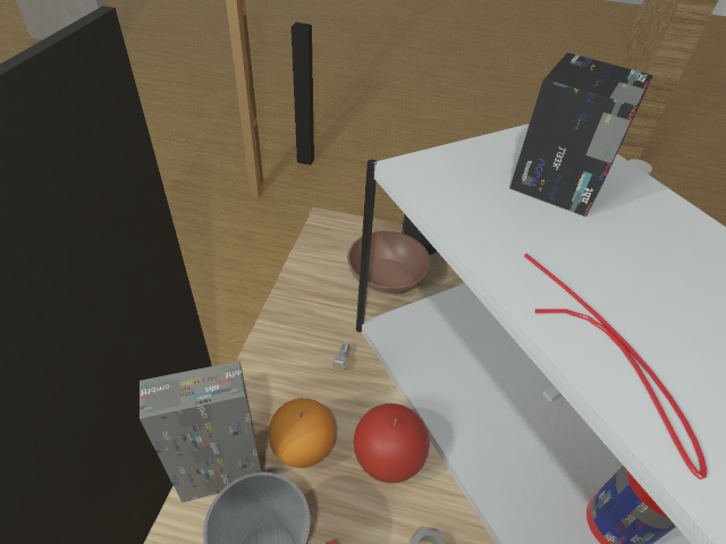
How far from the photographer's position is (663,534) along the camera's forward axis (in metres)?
0.477

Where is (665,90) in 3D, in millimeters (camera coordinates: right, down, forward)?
(1210, -729, 2081)

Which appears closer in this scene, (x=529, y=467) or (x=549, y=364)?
(x=549, y=364)

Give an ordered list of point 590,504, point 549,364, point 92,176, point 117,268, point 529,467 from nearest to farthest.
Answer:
point 549,364 < point 590,504 < point 529,467 < point 92,176 < point 117,268

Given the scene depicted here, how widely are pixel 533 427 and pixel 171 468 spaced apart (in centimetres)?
40.2

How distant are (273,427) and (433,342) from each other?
247mm

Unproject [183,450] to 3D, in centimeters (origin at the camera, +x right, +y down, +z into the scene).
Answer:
(-16.4, 16.3, 47.5)

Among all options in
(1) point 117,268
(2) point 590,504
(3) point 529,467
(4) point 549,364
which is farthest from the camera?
(1) point 117,268

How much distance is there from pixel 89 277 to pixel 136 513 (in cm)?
62.1

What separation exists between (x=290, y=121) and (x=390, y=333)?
212.0 cm

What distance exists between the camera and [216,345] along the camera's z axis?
1631mm

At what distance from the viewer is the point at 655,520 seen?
18.01 inches

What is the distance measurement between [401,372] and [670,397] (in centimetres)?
35.3

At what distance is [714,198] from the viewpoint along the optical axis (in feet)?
7.645

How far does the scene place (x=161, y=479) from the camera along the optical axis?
4.047 ft

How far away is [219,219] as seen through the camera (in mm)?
2055

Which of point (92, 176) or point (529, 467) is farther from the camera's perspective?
point (92, 176)

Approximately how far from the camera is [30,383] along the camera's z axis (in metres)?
0.739

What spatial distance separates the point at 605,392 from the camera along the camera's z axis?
351 millimetres

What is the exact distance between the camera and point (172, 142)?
2.423 metres

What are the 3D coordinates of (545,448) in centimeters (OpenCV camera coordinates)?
(20.9, 20.3, 59.7)

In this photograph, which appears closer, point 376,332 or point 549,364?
point 549,364

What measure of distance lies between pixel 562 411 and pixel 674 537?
16.2 centimetres
